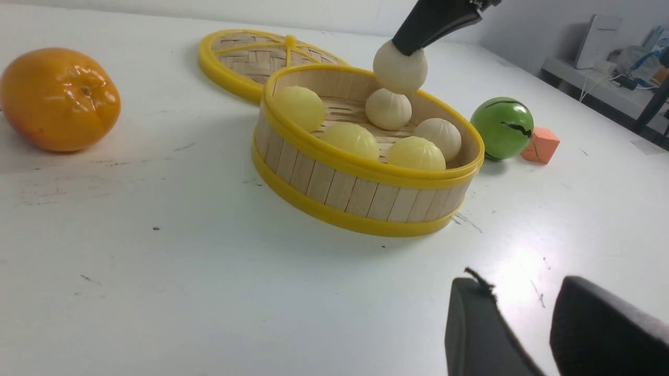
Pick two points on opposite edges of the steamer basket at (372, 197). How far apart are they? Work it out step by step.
Real size ≈ 19.8 cm
Opposite edges: (259, 113), (465, 191)
Apparent size = √((465 − 259)² + (191 − 113)²) = 220 px
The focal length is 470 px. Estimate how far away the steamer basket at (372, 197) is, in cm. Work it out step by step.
Distance = focal length × real size / apparent size = 470 × 19.8 / 220 = 42.3 cm
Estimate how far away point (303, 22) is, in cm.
83.9
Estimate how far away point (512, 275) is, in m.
0.412
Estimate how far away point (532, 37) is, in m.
1.220
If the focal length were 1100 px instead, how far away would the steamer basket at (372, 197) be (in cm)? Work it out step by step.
Distance = focal length × real size / apparent size = 1100 × 19.8 / 220 = 99.0 cm
